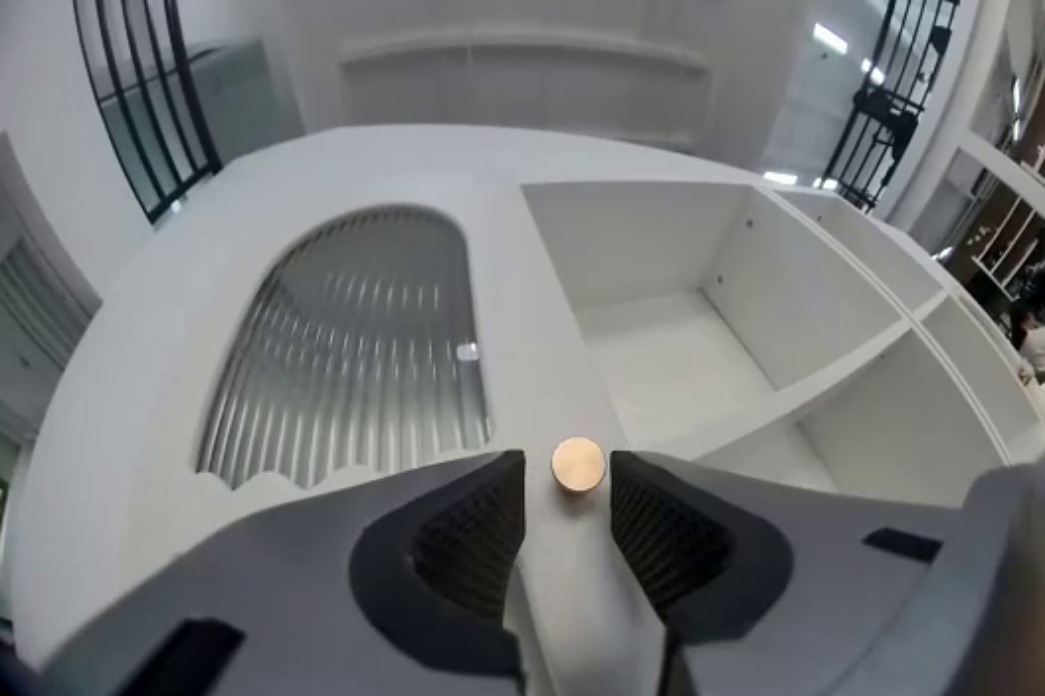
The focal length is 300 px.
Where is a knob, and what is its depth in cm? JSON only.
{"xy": [578, 467], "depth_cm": 8.7}
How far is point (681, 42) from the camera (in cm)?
331.3
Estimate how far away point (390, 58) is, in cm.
271.3
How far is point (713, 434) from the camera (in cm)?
14.5
